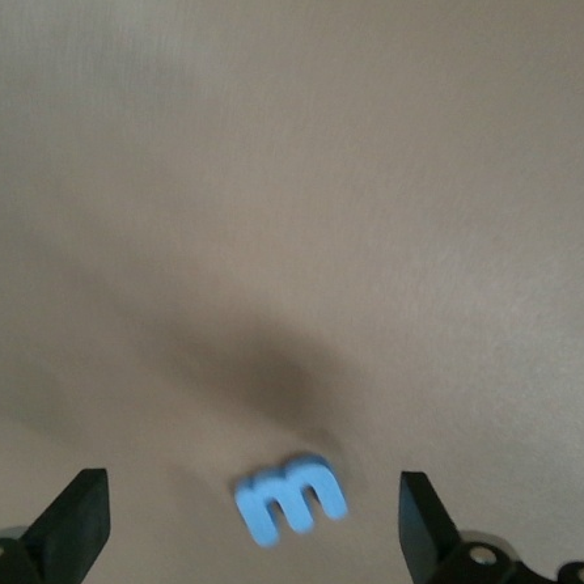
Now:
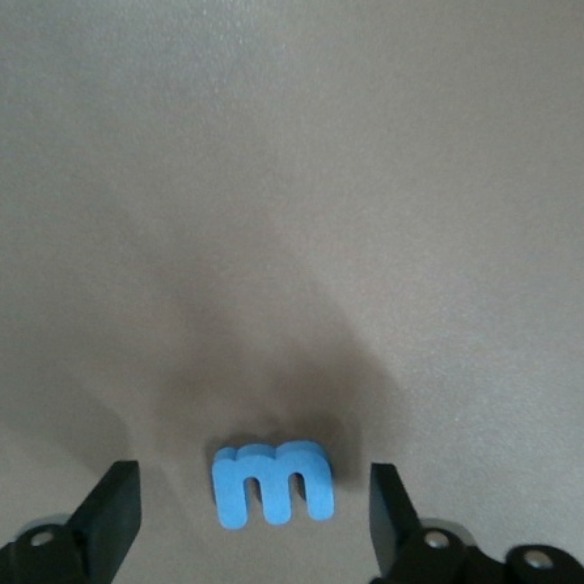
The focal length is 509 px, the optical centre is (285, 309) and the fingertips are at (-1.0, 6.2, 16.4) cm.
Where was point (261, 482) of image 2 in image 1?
[279, 500]
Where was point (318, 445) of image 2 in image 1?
[318, 456]
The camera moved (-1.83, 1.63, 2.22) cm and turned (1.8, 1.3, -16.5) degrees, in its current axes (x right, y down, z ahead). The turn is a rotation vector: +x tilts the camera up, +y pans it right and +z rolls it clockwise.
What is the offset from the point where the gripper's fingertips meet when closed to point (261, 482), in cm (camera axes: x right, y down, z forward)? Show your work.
In image 1: (279, 500)
Lens distortion: small
Corrected for the turn = (279, 500) rotated by (-1.8, -1.3, 16.5) degrees = (210, 507)
Shift in x = 210 − 261 = -51 px
Pixels from centre = 210 − 285 = -75 px
Depth = (focal length × move right − pixels from centre × move ahead) ÷ shift = (509 × (-1.83) − (-75) × 2.22) ÷ (-51) = (-931.47 − (-166.5)) ÷ (-51) = -764.97 ÷ (-51) = 15.0 cm
Right of the camera = (x − centre x) × depth ÷ focal length = (261 − 285) × 15.0 ÷ 509 = -0.7 cm
Down from the camera = (y − centre y) × depth ÷ focal length = (482 − 309) × 15.0 ÷ 509 = 5.1 cm
Offset = (right, down, depth) − fingertips = (-0.7, 5.1, 15.0) − (-1.0, 6.2, 16.4) = (0.3, -1.1, -1.4) cm
Would the fingertips close on that exact spot? maybe
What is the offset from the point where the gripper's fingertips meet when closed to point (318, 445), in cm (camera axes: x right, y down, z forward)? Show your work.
In image 1: (318, 456)
Lens distortion: small
Corrected for the turn = (318, 456) rotated by (-1.8, -1.3, 16.5) degrees = (261, 475)
Shift in x = 261 − 318 = -57 px
Pixels from centre = 261 − 285 = -24 px
Depth = (focal length × move right − pixels from centre × move ahead) ÷ shift = (509 × (-1.83) − (-24) × 2.22) ÷ (-57) = (-931.47 − (-53.28)) ÷ (-57) = -878.19 ÷ (-57) = 15.4 cm
Right of the camera = (x − centre x) × depth ÷ focal length = (318 − 285) × 15.4 ÷ 509 = 1.0 cm
Down from the camera = (y − centre y) × depth ÷ focal length = (445 − 309) × 15.4 ÷ 509 = 4.1 cm
Offset = (right, down, depth) − fingertips = (1.0, 4.1, 15.4) − (-1.0, 6.2, 16.4) = (2.0, -2.1, -1.0) cm
Would the fingertips close on that exact spot? no
